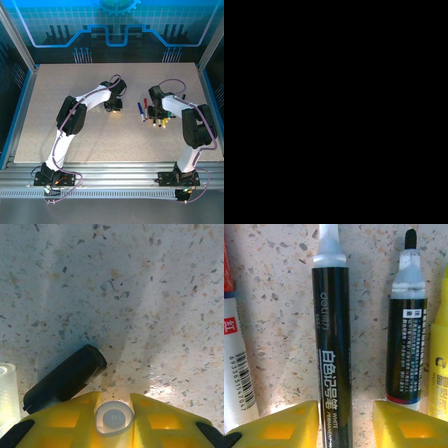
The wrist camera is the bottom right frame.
sideways offset of the uncapped black pen located at column 332, row 339 from fingertips	left 0.6 centimetres
Image-frame vertical shift to point the fingers at the uncapped black pen located at column 332, row 339	up
